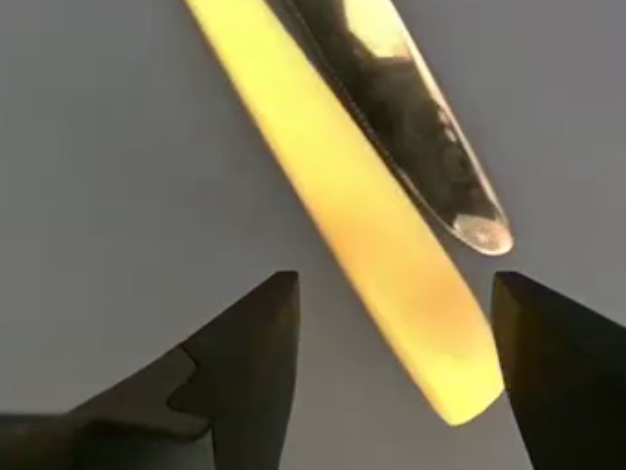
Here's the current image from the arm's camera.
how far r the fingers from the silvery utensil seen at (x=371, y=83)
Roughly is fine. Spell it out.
Forty-one millimetres.

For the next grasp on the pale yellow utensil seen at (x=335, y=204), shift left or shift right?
Left.

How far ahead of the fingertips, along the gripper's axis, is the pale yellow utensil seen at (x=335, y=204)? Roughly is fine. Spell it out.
Eleven millimetres.

